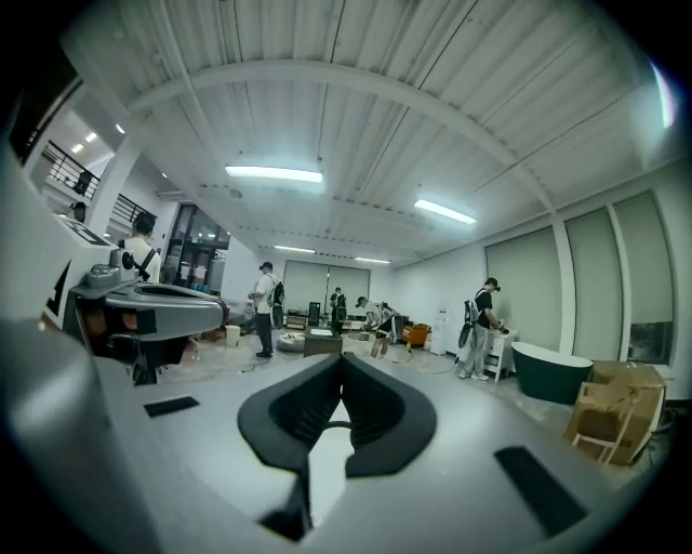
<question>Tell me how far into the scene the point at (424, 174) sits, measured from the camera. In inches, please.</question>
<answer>Maybe 74 inches.</answer>
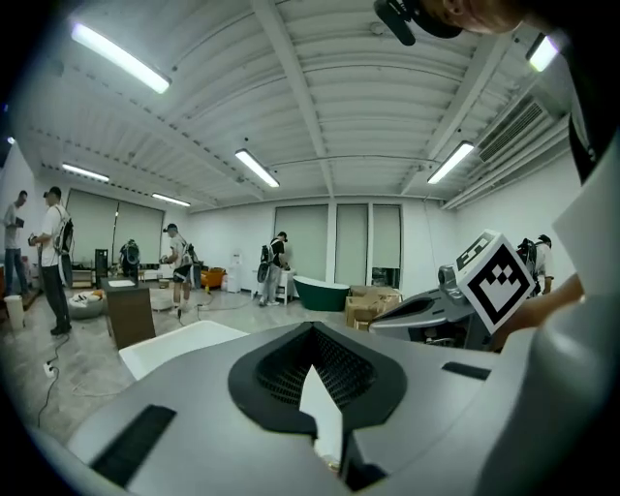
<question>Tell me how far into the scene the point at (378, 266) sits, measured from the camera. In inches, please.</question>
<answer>Maybe 134 inches.</answer>
